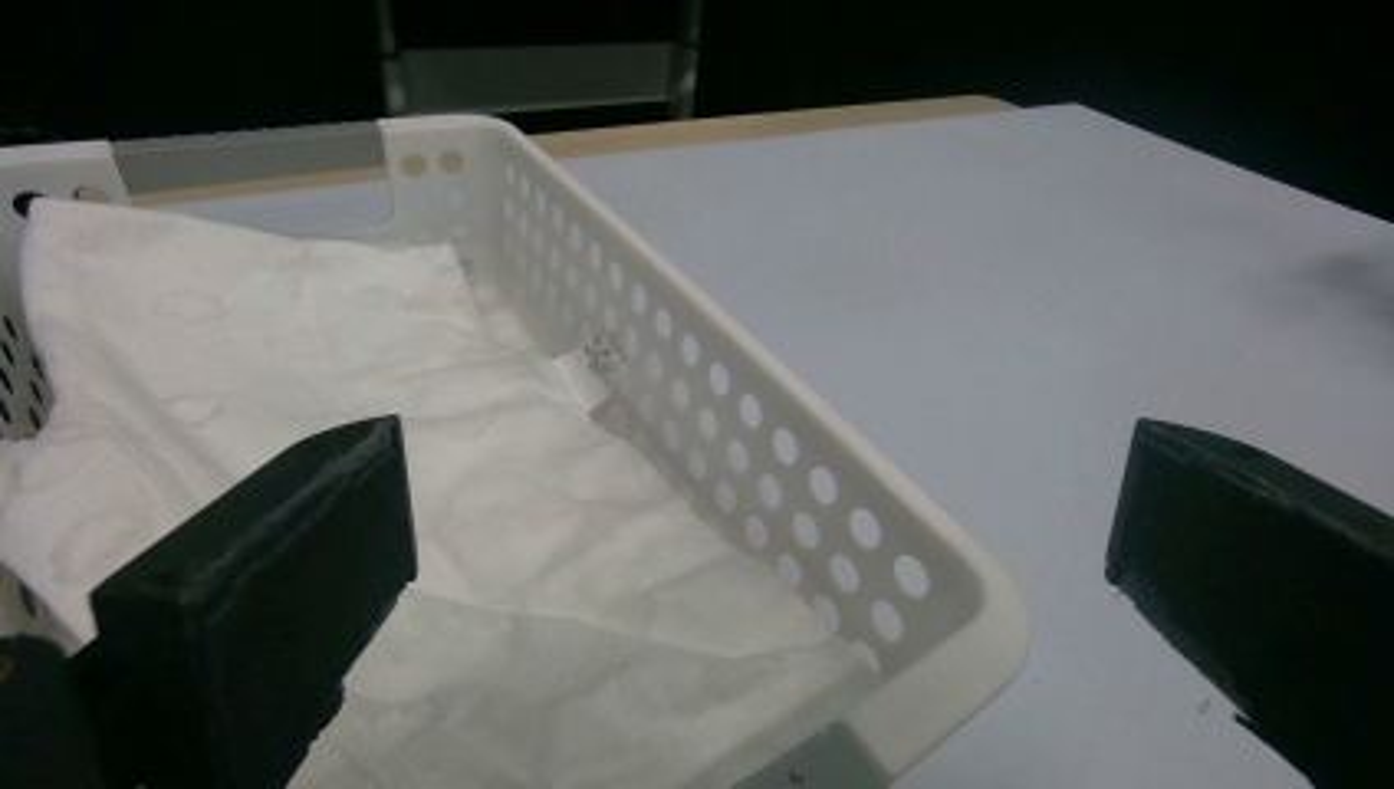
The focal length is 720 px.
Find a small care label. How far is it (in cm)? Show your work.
Location: (593, 369)
Endpoints: (571, 387), (617, 356)
Size in pixels = sqrt((617 - 571)^2 + (387 - 356)^2) = 55 px
Actual size: about 1.9 cm
Depth = focal length * actual size / size in pixels = 720 * 1.9 / 55 = 24.9 cm
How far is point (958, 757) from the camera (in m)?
0.18
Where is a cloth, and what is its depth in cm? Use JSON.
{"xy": [596, 649], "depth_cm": 16.6}
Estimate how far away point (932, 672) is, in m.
0.11
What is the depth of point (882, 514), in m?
0.15
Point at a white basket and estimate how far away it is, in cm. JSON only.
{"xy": [787, 481], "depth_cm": 17.4}
